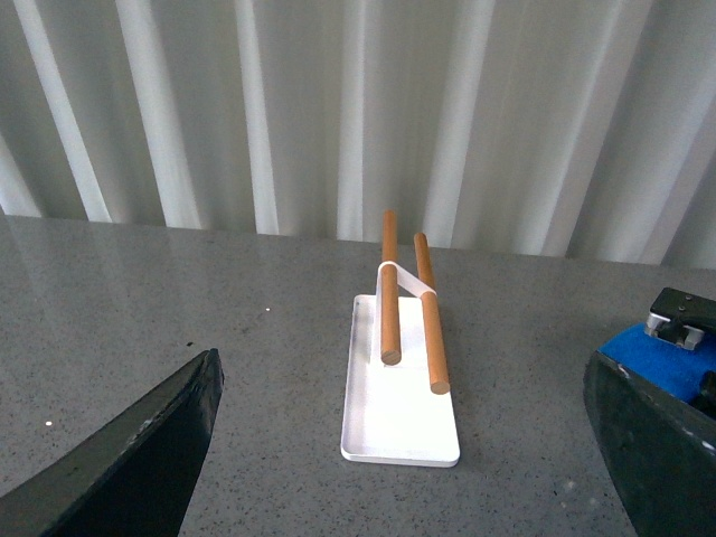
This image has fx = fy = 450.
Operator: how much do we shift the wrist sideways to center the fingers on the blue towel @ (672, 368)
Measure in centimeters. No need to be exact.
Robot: It's 24 cm to the right.
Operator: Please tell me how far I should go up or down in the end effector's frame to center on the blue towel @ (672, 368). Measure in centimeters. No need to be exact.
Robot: Shift 17 cm down.
